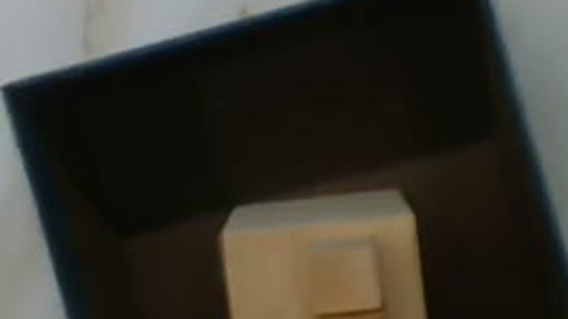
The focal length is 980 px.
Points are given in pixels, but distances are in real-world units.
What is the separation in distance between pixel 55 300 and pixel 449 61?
0.550 ft

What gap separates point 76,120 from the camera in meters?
0.351

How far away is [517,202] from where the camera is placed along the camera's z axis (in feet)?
1.142

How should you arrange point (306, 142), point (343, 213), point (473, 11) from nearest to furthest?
point (343, 213) → point (473, 11) → point (306, 142)

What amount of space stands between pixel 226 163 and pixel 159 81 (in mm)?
38

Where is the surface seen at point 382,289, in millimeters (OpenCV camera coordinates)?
(29, 38, 285)

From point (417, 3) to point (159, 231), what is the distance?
123 mm

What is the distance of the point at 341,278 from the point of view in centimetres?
27.7

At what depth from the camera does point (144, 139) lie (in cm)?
35.5

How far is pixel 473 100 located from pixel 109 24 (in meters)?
0.134

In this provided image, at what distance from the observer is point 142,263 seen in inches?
14.16

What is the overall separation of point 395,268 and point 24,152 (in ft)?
0.373

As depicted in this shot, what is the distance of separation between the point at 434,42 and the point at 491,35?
0.203 feet

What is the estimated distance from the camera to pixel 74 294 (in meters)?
0.296

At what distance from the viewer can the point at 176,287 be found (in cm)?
36.0

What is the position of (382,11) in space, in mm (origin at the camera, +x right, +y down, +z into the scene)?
(34, -51, 339)

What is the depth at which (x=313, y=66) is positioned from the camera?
0.350 meters

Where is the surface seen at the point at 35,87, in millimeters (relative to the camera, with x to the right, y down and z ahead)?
(-74, -21, 295)

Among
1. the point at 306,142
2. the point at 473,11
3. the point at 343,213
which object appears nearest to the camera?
the point at 343,213

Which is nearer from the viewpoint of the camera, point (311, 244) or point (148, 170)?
point (311, 244)

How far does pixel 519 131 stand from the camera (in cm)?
28.6

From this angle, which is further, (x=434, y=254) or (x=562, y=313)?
(x=434, y=254)

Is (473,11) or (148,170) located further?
(148,170)
